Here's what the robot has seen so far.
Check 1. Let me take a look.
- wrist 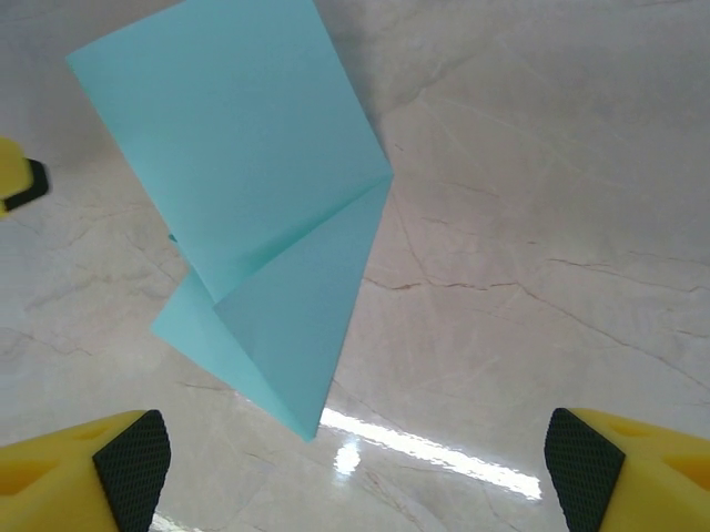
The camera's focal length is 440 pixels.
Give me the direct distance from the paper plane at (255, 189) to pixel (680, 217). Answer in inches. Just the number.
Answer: 6.4
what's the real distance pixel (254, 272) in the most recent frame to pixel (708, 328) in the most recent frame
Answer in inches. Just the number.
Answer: 6.8
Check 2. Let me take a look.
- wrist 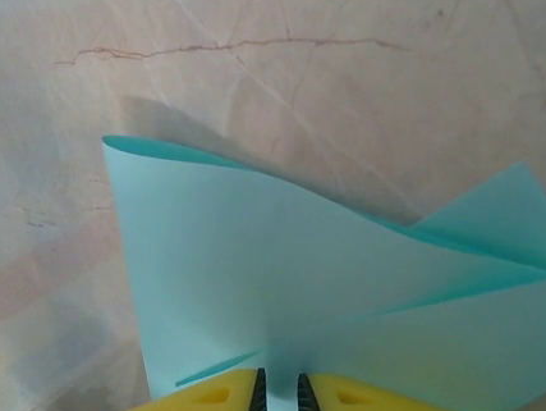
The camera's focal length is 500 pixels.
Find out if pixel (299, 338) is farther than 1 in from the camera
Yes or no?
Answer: Yes
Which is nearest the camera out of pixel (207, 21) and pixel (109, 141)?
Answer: pixel (207, 21)
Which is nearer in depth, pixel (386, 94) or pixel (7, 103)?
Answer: pixel (386, 94)
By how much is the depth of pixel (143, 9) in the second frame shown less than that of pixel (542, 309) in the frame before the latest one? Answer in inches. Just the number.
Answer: 3.7
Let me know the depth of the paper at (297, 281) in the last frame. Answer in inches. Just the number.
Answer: 3.3
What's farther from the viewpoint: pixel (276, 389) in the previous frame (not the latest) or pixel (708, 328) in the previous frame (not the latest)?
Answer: pixel (276, 389) in the previous frame (not the latest)
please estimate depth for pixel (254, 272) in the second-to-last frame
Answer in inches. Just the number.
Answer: 7.3
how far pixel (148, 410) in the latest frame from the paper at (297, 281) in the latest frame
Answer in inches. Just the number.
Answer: 1.2
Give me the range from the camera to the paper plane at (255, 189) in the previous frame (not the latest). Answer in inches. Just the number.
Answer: 7.1
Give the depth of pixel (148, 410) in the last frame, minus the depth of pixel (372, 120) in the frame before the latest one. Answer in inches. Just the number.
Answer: -4.8
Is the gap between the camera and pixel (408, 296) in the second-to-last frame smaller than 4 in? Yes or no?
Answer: No
